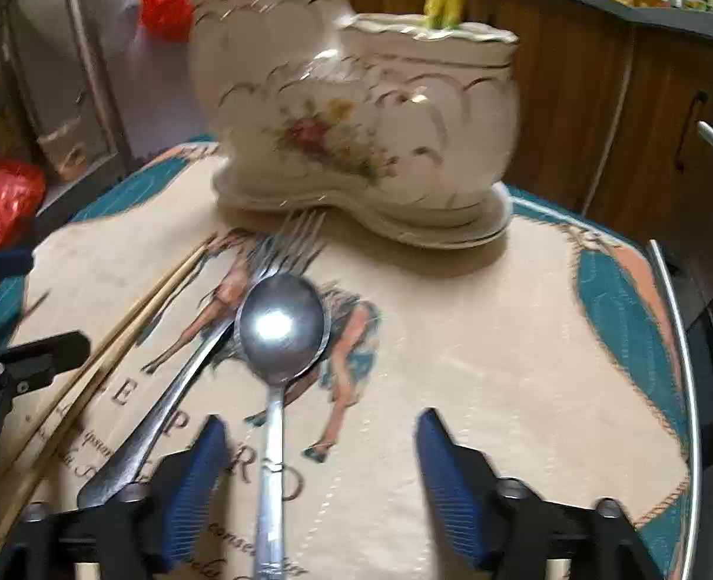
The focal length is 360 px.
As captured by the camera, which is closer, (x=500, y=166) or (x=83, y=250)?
(x=500, y=166)

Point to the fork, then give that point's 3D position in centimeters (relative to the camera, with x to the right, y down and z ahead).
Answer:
(181, 387), at (-7.4, 4.0, 13.6)

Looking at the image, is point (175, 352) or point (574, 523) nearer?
point (574, 523)

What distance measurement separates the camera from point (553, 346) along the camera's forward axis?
15.1 centimetres

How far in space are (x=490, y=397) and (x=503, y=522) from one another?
0.074 metres

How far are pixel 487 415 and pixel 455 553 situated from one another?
0.055 metres

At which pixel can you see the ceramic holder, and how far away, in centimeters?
(358, 116), 14.4 centimeters

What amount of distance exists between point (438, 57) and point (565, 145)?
0.971 metres

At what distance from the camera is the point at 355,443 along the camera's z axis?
12.3 cm

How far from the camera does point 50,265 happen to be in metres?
0.194

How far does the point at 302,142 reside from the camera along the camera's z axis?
6.62 inches

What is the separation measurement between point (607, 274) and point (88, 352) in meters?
0.281

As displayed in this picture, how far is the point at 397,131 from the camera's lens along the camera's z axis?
0.139 m

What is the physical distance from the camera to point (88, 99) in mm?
375

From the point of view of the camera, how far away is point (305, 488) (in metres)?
0.111

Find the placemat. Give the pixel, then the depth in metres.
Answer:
(499, 363), 0.146 metres

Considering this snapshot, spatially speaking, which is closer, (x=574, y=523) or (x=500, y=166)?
(x=574, y=523)

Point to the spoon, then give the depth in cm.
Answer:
[284, 322], 15.3 cm

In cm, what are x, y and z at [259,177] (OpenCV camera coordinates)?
(-5.3, -6.4, 19.1)

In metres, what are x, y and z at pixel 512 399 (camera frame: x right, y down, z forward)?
(0.065, 0.043, 0.134)

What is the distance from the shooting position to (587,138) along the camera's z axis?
0.791m
